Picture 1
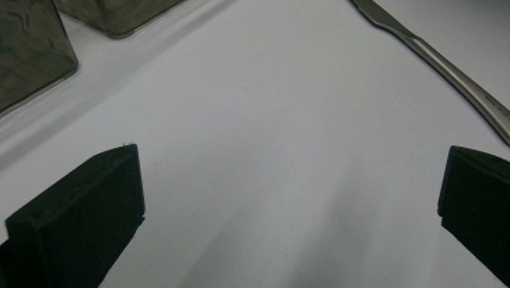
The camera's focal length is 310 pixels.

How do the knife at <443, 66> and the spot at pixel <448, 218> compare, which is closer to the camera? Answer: the spot at pixel <448, 218>
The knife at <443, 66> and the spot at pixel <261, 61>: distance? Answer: 131 millimetres
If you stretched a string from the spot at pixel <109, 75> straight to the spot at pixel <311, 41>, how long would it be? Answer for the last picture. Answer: 144 millimetres
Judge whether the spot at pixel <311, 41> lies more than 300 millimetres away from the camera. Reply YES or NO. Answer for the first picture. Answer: NO
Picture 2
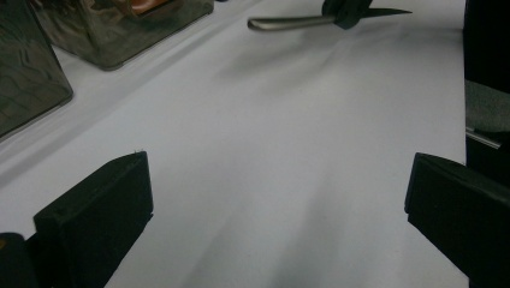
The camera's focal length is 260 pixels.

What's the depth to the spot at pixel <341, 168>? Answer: 172 millimetres
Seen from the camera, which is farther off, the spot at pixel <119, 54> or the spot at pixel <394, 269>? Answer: the spot at pixel <119, 54>
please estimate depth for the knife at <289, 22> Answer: 211 millimetres
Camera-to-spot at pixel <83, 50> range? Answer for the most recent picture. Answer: 204 millimetres
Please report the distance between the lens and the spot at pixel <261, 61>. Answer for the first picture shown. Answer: 210 millimetres
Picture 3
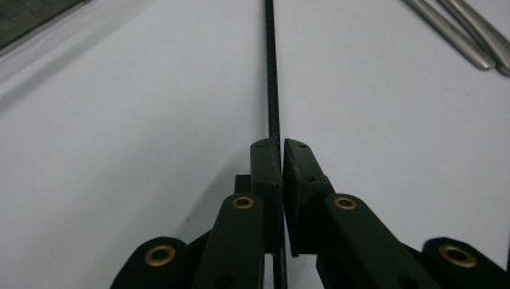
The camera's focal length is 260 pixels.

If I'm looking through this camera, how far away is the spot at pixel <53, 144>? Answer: 124 millimetres
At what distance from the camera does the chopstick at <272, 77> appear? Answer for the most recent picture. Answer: 151 millimetres
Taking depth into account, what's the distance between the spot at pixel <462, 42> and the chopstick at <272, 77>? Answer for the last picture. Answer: 133 millimetres
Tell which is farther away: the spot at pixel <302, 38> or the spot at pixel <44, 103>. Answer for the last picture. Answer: the spot at pixel <302, 38>
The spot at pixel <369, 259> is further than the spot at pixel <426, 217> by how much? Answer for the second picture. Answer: 62 millimetres
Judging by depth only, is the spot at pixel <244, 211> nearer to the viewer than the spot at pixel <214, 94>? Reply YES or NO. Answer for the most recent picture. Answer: YES
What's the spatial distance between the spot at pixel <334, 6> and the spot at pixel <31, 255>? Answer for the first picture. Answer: 275 millimetres
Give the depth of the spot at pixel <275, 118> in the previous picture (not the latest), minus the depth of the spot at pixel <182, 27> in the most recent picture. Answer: 32 millimetres
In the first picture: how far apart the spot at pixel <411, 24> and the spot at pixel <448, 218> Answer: 233 millimetres
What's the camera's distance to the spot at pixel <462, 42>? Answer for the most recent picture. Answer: 172 millimetres
